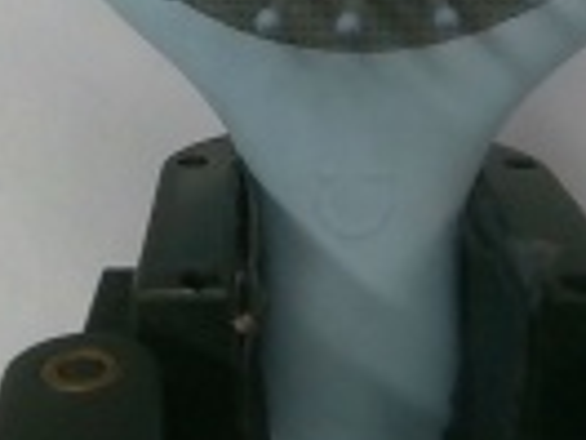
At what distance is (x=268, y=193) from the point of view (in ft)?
0.264

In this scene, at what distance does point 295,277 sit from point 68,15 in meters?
0.110

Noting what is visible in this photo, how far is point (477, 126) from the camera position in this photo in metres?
0.080

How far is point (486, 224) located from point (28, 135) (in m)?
0.111

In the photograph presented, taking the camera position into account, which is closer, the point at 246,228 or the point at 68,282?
the point at 246,228

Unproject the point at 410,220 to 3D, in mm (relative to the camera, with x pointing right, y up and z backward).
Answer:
(10, 0, -80)

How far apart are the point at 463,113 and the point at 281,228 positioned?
18 mm

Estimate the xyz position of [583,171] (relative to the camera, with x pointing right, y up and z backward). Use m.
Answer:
(0.050, 0.009, -0.169)

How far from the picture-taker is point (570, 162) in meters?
0.169

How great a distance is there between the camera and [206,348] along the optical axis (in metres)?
0.071

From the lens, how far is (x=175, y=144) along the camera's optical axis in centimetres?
17.0

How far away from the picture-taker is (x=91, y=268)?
16.6cm

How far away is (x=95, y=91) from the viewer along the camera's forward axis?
0.172 m

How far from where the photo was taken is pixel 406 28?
77 millimetres

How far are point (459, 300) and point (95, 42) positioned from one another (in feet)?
0.360

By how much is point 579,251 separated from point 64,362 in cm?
4.0

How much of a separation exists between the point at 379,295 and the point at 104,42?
108mm

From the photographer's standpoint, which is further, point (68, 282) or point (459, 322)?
point (68, 282)

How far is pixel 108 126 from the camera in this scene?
0.170 m

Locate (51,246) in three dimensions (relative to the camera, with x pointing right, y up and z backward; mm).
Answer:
(-42, -4, -166)
